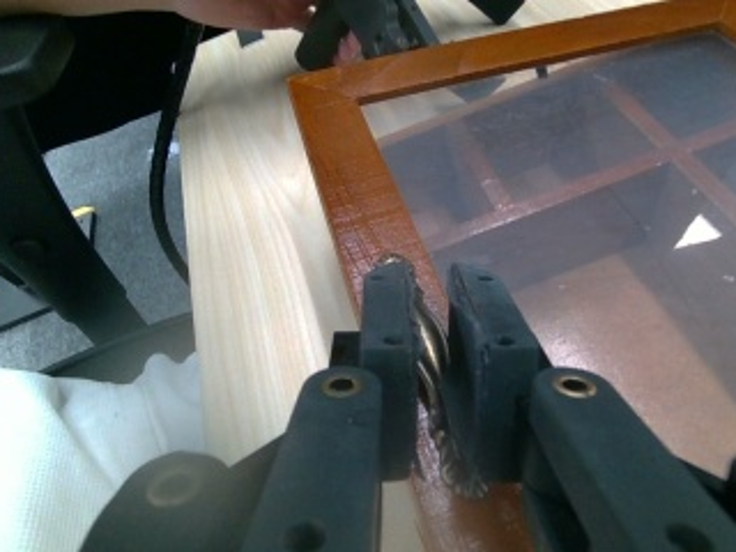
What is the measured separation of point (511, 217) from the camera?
19.0cm

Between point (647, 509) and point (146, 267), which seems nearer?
point (647, 509)

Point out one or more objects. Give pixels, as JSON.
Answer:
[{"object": "small metal clasp", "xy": [431, 355]}]

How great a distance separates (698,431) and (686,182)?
0.10m

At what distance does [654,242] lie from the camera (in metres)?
0.18

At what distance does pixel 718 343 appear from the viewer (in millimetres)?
148

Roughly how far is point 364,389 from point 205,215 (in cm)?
26.5

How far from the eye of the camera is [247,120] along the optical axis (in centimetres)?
35.4

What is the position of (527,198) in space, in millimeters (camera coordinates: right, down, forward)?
(63, -30, 194)

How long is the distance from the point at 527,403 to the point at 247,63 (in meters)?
0.39

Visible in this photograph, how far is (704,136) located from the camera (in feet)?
0.65

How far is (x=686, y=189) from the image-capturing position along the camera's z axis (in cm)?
18.7

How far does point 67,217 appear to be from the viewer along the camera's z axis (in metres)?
0.40

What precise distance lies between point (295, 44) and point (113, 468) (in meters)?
0.32

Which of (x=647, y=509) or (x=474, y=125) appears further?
(x=474, y=125)

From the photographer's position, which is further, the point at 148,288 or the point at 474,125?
the point at 148,288

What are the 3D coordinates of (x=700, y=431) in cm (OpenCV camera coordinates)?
(8.6, 4.0, 12.6)

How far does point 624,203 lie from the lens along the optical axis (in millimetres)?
187
